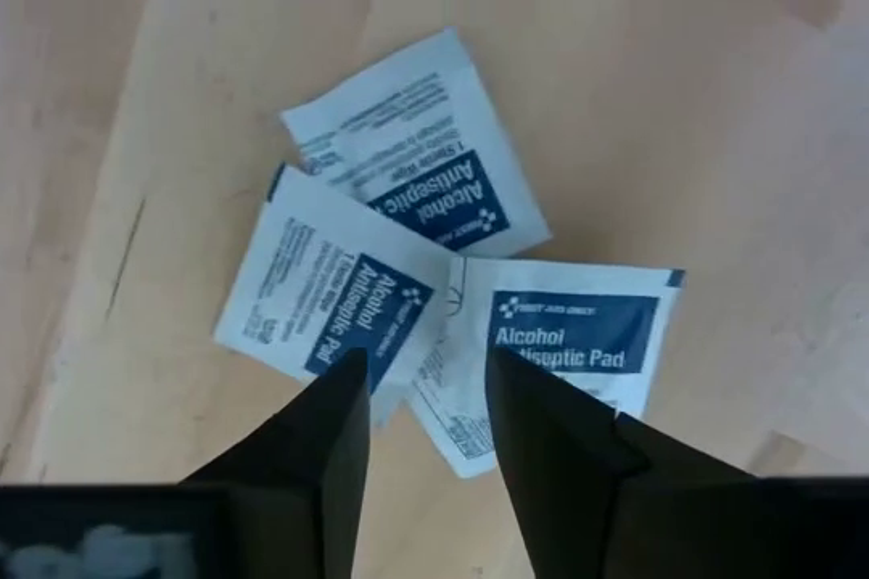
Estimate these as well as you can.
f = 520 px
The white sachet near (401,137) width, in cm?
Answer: approx. 3 cm
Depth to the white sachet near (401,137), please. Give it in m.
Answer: approx. 0.11 m
